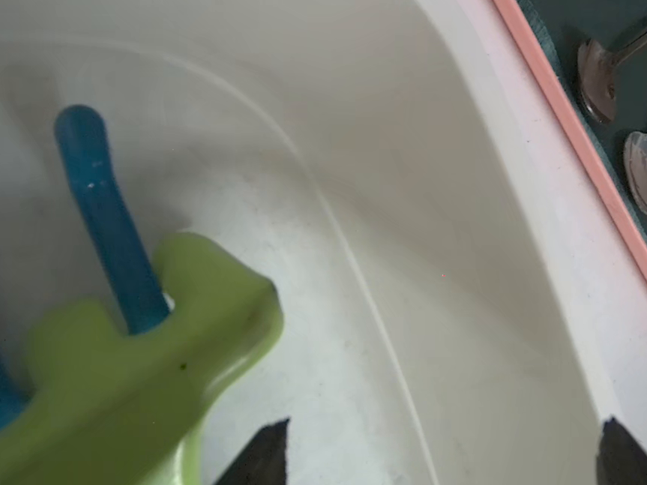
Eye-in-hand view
Could you tell me how far apart the point at (300, 36) and the point at (138, 264) really are in inches?
The straight-line distance between the point at (300, 36) and the point at (138, 264) is 2.4 in.
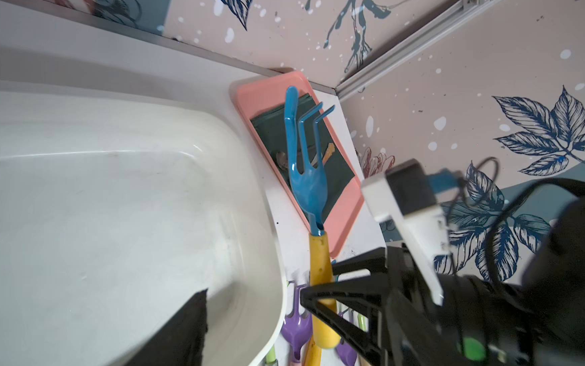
Could you tell me how far apart the point at (71, 141) and the point at (162, 11) really are in inches?
The straight-line distance between the point at (71, 141) and the point at (162, 11) is 9.4 in.
